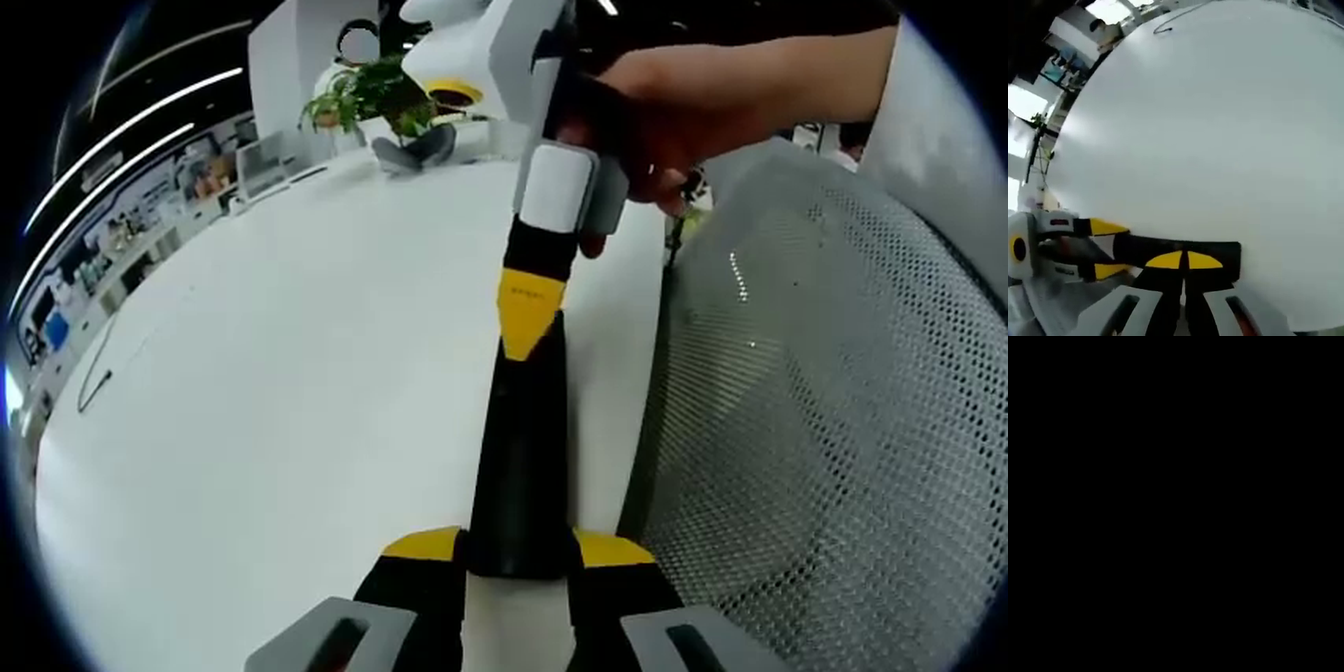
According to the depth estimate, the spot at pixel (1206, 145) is 16 centimeters from the camera.
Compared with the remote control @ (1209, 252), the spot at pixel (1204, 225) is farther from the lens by 3 centimeters.
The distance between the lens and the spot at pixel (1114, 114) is 27 centimeters.
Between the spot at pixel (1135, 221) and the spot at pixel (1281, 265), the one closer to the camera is the spot at pixel (1281, 265).
